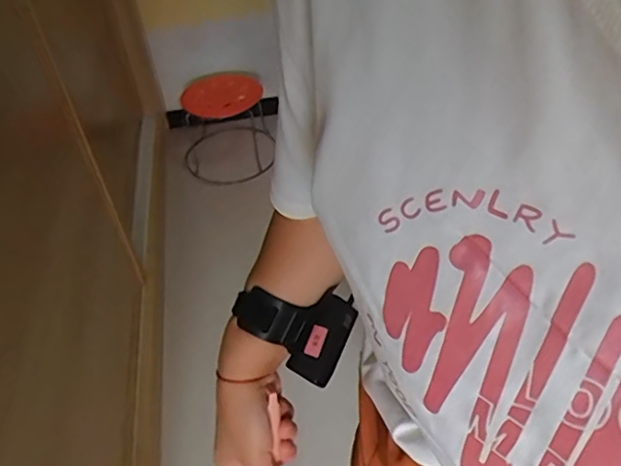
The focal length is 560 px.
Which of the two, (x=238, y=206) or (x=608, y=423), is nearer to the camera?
(x=608, y=423)

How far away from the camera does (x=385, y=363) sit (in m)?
0.26

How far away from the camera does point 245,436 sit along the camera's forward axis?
46.4 centimetres

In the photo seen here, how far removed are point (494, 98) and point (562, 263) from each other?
65 mm

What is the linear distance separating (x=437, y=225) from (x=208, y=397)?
1.51 meters

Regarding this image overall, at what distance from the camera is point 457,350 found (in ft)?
0.74

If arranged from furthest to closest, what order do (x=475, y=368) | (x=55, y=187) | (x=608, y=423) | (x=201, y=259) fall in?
(x=201, y=259) → (x=55, y=187) → (x=475, y=368) → (x=608, y=423)

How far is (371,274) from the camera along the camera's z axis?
0.24m

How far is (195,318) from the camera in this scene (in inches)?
65.75

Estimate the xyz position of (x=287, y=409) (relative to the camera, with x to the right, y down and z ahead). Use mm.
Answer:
(-20, 156, 493)

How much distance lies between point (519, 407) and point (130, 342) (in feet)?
4.30

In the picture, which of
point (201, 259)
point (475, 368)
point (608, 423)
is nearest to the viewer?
point (608, 423)

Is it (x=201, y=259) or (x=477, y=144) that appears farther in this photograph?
(x=201, y=259)

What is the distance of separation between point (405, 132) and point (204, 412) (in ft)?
4.90

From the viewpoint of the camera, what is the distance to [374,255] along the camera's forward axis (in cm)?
23.4

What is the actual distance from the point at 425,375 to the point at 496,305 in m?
0.05

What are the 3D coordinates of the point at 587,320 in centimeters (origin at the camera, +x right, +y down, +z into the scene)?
(10.0, 3.2, 20.1)

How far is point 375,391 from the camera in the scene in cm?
39.8

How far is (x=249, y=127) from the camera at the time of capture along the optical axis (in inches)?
78.86

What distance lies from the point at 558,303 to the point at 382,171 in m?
0.08

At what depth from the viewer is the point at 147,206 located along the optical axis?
1.74m

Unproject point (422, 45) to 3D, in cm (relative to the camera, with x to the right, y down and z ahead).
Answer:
(4.0, -6.8, 20.1)

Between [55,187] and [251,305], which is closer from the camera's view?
[251,305]
